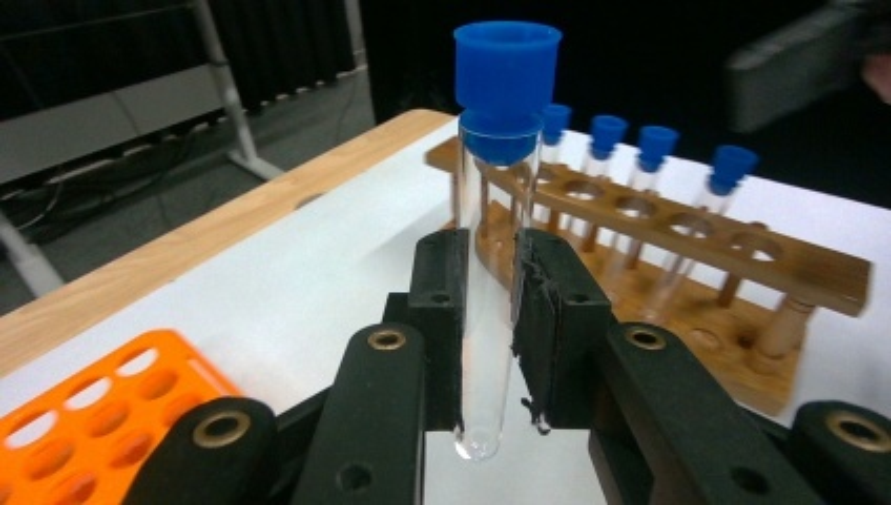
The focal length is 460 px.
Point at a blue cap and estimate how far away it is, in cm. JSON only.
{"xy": [734, 160], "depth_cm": 20.9}
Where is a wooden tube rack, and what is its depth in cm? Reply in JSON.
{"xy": [744, 337], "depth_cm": 26.4}
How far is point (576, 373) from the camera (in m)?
0.08
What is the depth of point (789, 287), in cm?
20.3
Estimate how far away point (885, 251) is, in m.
0.34
